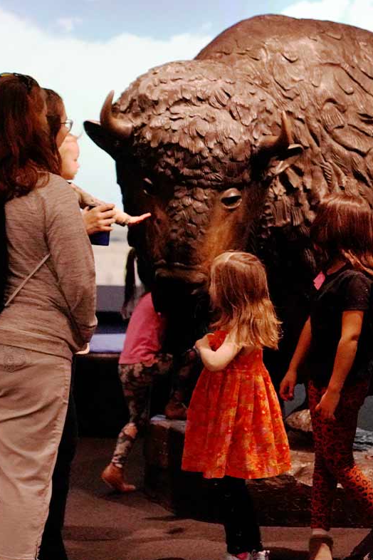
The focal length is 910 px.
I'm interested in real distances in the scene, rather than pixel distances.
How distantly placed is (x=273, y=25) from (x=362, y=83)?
0.55 metres

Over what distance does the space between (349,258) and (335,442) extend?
2.13ft

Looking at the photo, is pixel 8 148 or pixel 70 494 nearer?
pixel 8 148

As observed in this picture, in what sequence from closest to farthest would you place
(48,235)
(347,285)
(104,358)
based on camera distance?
1. (48,235)
2. (347,285)
3. (104,358)

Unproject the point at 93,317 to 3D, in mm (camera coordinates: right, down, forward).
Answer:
(-279, 112, 2738)

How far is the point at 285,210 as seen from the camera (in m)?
4.34

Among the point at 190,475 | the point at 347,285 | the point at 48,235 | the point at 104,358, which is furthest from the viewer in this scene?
the point at 104,358

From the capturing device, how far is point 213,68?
4.38 metres

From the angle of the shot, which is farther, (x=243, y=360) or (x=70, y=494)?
(x=70, y=494)

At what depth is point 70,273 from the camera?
104 inches

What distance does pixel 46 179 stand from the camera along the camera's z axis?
268cm

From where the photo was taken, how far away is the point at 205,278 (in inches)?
156

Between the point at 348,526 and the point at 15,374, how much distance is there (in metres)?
1.88

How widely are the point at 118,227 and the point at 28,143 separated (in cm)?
475

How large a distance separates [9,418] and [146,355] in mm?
1892

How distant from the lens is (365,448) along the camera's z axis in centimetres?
446

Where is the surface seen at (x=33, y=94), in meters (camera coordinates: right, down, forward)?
(-0.46, -0.55, 2.72)

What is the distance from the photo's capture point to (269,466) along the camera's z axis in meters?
3.14

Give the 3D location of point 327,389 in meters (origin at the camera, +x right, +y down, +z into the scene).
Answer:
(0.49, 0.38, 3.14)

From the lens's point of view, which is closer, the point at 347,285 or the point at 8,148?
the point at 8,148

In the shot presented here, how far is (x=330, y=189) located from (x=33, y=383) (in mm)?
2169

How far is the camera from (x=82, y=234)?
8.76 ft

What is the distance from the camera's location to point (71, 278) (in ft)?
8.68
